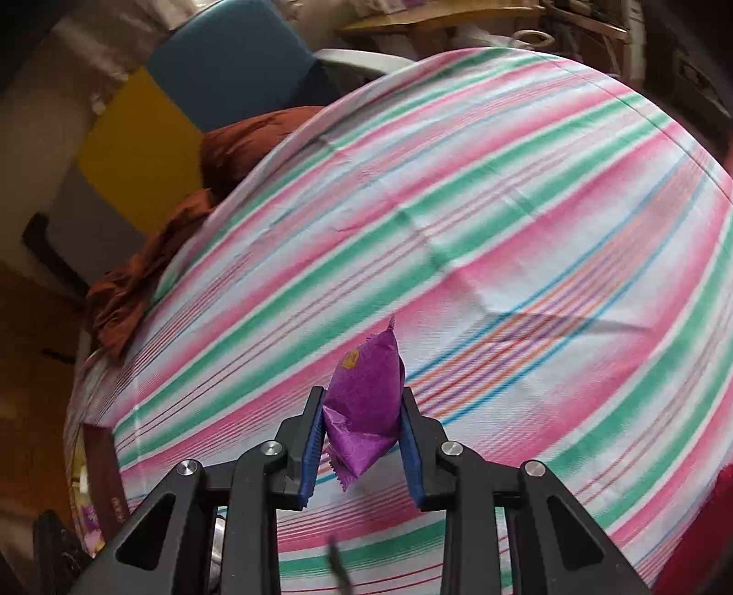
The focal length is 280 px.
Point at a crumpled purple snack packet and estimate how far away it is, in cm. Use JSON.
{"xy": [367, 403], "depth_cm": 9.6}
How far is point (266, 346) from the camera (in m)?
0.191
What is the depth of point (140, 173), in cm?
55.3
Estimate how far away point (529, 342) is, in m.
0.123
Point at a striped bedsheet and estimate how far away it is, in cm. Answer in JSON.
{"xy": [504, 229], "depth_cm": 14.9}
